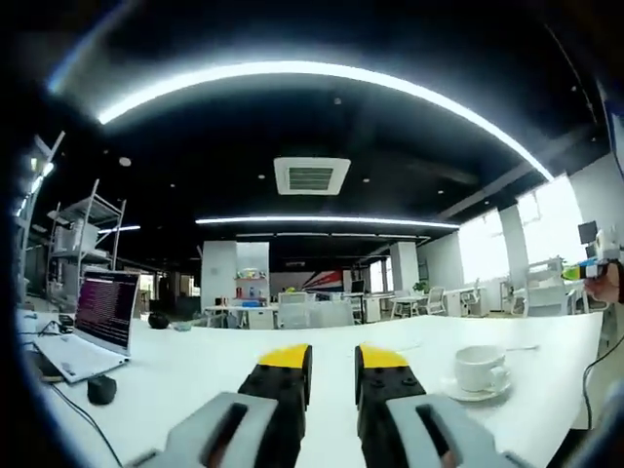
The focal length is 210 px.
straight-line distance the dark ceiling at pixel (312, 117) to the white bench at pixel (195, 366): 232 centimeters
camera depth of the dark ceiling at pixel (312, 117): 189 centimeters
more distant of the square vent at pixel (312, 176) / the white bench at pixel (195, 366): the square vent
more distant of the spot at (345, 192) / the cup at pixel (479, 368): the spot at (345, 192)
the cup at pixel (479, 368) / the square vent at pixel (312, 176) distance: 273 centimeters
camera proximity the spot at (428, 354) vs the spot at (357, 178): the spot at (428, 354)
